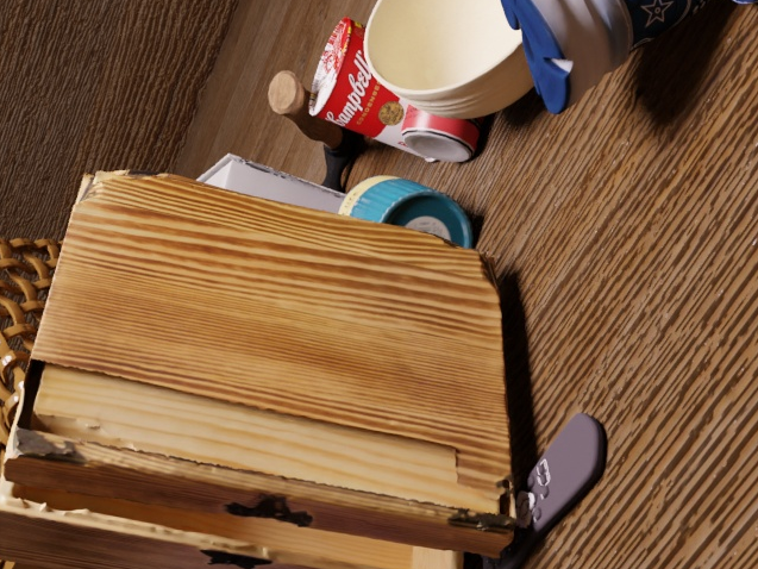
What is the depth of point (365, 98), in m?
0.896
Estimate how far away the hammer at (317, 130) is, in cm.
107.8
